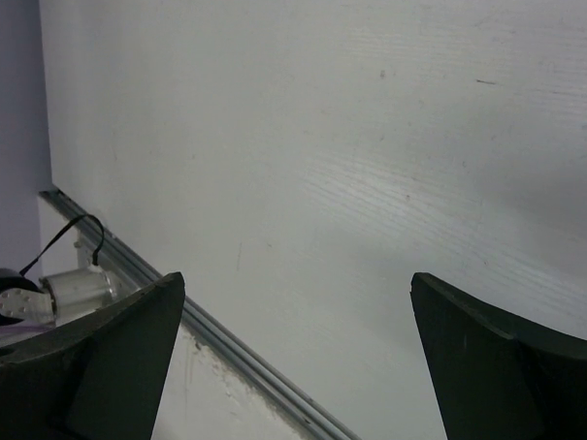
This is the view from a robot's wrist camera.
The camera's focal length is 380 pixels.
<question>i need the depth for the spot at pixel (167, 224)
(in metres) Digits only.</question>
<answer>0.444</answer>
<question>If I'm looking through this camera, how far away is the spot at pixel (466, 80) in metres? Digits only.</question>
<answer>0.205</answer>
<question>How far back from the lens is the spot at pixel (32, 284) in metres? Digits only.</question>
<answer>0.487</answer>
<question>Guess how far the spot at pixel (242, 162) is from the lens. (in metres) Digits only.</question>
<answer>0.339</answer>
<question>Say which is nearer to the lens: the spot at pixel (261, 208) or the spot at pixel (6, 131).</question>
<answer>spot at pixel (261, 208)</answer>
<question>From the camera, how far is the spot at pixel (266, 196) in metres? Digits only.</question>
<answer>0.325</answer>
